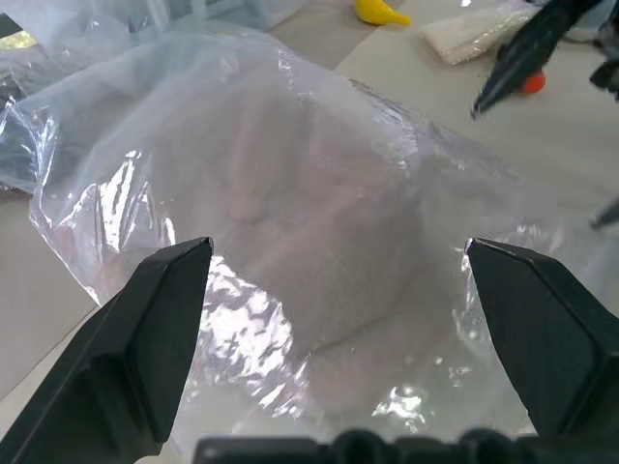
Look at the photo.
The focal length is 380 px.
Point column 151, row 339 sits 0.065 m from the camera.
The range from the camera to point column 133, row 299 is 0.067 m.
Seen from the camera, point column 486, row 281 lies further off than point column 86, row 342 by about 0.033 m.
The 3D distance between point column 133, row 299 and point column 486, row 281 comes to 0.079 m.
The distance from the camera to point column 535, row 275 is 0.074 m.
